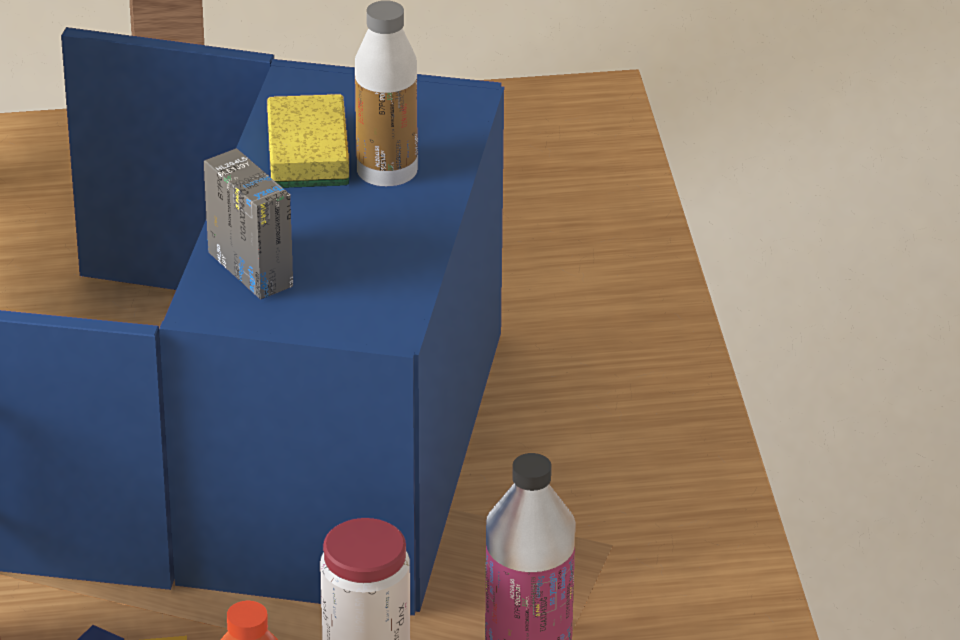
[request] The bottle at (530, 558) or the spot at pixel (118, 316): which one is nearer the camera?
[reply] The bottle at (530, 558).
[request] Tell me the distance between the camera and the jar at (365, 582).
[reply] 8.7 feet.
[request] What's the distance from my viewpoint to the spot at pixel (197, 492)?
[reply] 9.1 feet.
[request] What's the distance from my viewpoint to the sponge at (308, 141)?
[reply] 9.4 feet.
